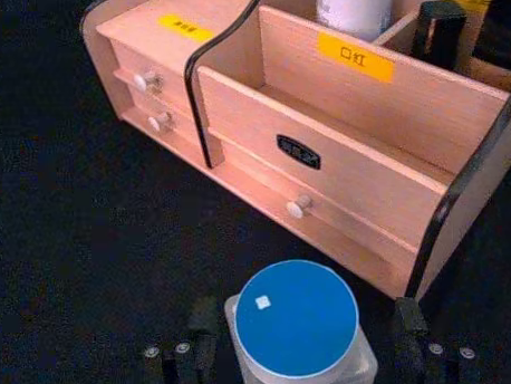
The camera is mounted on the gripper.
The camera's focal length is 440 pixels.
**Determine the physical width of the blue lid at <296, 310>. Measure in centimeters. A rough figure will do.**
Approximately 5 cm

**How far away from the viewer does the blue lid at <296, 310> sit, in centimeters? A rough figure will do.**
Approximately 19 cm

